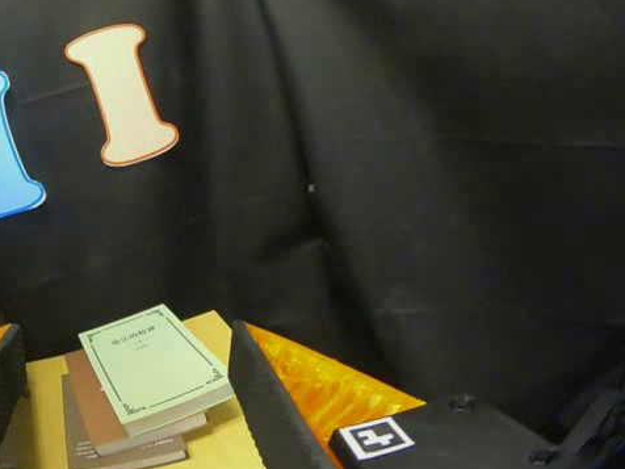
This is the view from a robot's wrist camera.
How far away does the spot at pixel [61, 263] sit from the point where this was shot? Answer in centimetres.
Looks like 56.4 cm.

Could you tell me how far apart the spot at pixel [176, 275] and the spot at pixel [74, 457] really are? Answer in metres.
They're about 0.400 m apart.

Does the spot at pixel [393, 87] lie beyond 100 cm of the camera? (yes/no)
no

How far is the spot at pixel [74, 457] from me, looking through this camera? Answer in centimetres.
Depth: 38.6 cm.

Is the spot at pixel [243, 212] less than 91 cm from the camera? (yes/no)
yes

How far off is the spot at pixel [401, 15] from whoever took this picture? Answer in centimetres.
Roughly 53.0 cm from the viewpoint.

